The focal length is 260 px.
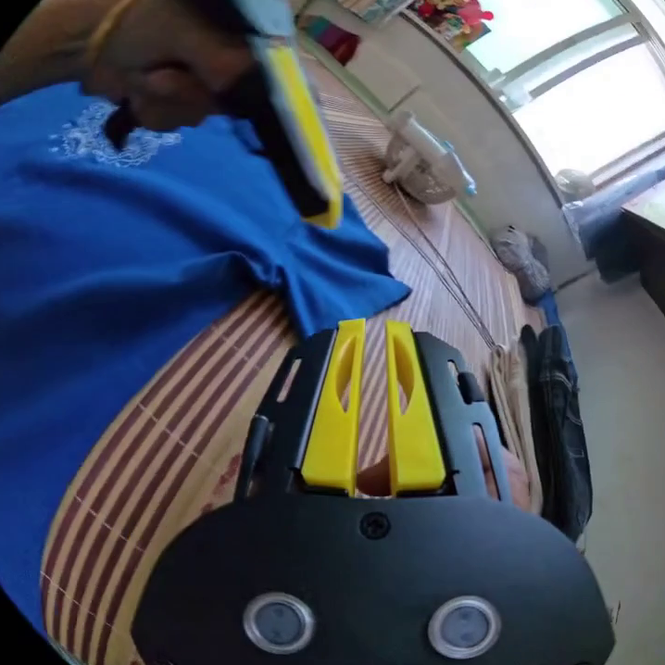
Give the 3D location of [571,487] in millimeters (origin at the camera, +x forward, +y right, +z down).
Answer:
(344, 501, 352)

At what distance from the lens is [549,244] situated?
5.740ft

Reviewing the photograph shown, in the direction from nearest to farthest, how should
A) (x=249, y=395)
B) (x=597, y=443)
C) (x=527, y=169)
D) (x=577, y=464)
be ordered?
(x=249, y=395), (x=577, y=464), (x=597, y=443), (x=527, y=169)

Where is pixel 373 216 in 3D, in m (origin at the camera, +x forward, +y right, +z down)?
(0.655, 0.104, -0.314)

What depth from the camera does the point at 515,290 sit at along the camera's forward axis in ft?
4.983

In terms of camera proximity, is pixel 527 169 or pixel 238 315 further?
pixel 527 169

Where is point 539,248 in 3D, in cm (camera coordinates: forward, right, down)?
(173.6, 179.8, -74.7)

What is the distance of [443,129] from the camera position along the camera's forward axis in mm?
1620

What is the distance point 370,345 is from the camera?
1.363 feet

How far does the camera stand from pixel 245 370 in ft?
1.010

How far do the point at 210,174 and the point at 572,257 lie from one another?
111.08 inches

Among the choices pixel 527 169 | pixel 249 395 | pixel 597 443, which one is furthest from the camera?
pixel 527 169

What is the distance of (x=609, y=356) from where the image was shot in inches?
48.19

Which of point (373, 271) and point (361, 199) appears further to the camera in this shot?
point (361, 199)

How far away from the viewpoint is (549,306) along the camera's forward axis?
168.3 cm

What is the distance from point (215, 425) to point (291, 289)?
0.625 ft

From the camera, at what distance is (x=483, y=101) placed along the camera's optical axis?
1.327 m

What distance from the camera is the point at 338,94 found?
1049 mm

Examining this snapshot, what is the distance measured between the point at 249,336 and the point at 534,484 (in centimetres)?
63.7

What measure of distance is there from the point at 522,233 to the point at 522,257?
306 mm

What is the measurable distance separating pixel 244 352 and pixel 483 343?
769 millimetres

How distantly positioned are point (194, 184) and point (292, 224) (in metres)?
0.178

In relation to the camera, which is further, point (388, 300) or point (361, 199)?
point (361, 199)
